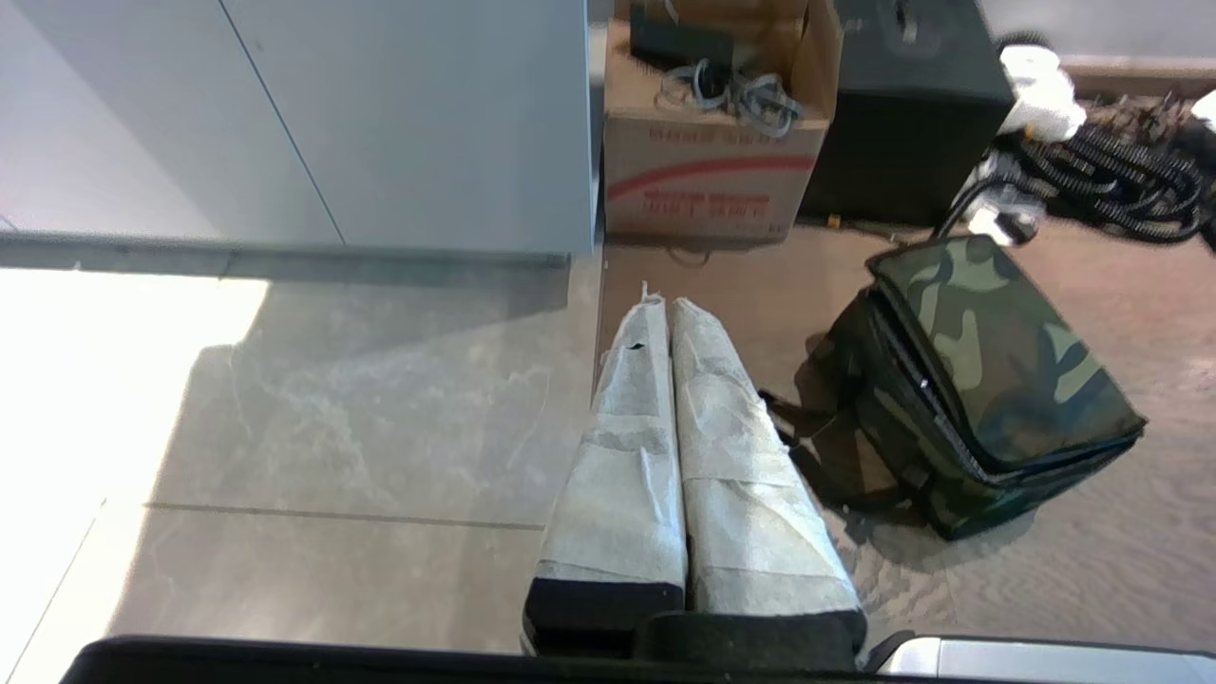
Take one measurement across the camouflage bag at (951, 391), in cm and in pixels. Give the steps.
Actual span ≈ 25.3 cm
Opposite edges: (877, 451), (1054, 310)
Span in pixels = √((1054 - 877)² + (451 - 310)²) = 226 px
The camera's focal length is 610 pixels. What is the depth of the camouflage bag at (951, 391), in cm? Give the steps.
Distance from the camera = focal length · actual span / span in pixels = 610 · 25.3 / 226 = 68.3 cm
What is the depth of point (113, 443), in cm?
76.2
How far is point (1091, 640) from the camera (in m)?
0.671
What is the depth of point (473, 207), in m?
0.746
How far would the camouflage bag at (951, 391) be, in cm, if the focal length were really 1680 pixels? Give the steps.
Distance from the camera = focal length · actual span / span in pixels = 1680 · 25.3 / 226 = 188.1 cm
